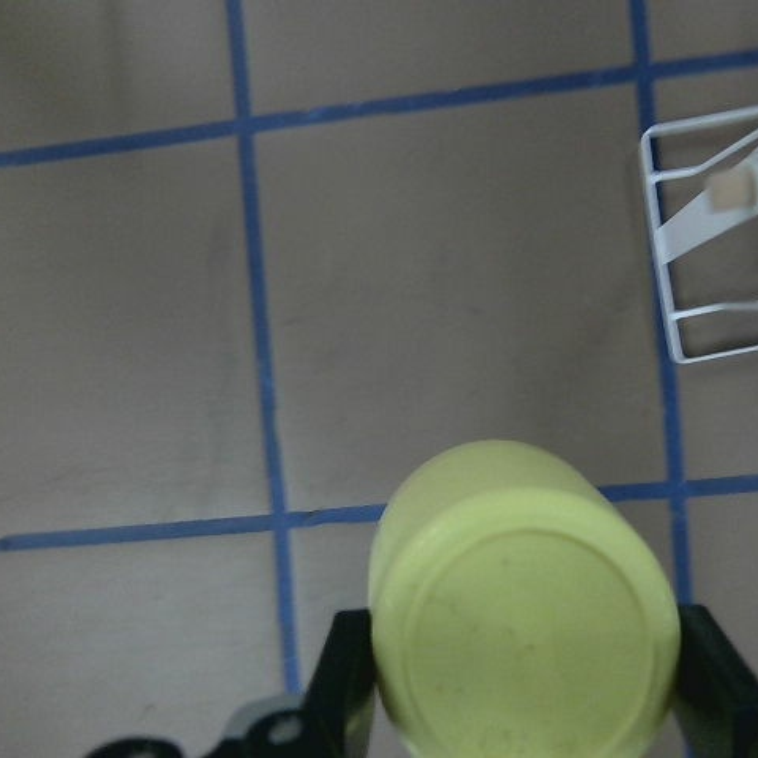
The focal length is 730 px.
**Distance between end-effector fingertips and the rack at (746, 207)? [cm]**
17.2 cm

